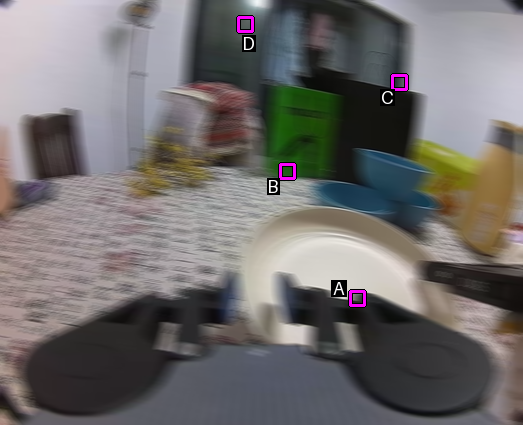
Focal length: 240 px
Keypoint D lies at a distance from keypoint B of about 72 inches.
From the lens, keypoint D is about 65 inches away.
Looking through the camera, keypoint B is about 28 inches away.
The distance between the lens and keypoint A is 4 inches.
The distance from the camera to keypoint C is 86 inches.
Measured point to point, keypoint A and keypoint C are 122 inches apart.
